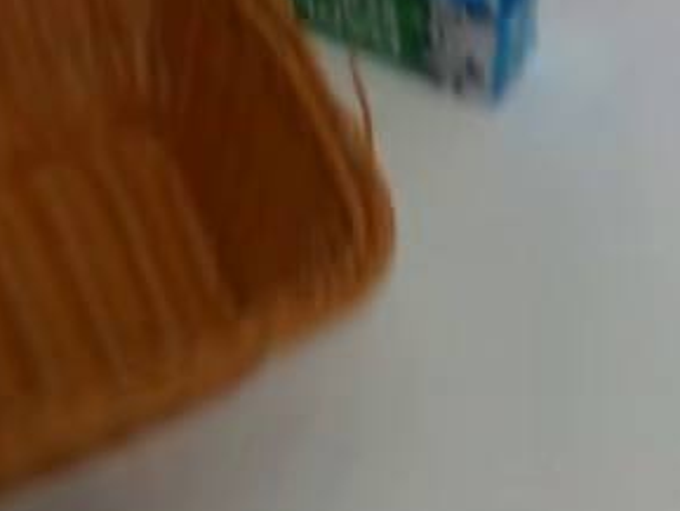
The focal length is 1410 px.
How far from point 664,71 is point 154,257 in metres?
0.222

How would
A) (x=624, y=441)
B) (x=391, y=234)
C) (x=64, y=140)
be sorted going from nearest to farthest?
(x=391, y=234) < (x=624, y=441) < (x=64, y=140)

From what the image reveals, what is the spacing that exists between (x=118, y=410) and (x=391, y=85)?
22.3 centimetres

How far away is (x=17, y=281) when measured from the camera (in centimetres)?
51.1

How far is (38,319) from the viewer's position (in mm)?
503

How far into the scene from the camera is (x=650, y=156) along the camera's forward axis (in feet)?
1.817

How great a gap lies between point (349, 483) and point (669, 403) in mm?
115

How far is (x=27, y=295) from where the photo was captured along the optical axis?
0.508 meters

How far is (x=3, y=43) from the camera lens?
1.682ft

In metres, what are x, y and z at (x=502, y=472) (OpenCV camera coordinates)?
(0.055, 0.073, 0.483)

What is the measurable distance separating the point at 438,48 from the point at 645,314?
13.2cm

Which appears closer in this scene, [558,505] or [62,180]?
[558,505]

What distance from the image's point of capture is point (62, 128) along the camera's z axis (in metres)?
0.539

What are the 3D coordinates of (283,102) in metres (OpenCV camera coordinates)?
(-0.019, -0.050, 0.465)

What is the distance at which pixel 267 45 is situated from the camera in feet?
1.535

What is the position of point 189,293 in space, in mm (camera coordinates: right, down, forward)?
(-54, 13, 509)

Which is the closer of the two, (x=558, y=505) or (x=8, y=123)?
(x=558, y=505)

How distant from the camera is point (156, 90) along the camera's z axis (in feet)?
1.760

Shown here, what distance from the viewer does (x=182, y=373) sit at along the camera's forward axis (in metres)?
0.407

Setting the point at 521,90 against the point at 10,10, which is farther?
the point at 521,90

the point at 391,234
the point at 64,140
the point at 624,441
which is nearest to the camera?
the point at 391,234

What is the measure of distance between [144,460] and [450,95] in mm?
194

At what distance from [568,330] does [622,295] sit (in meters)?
0.026
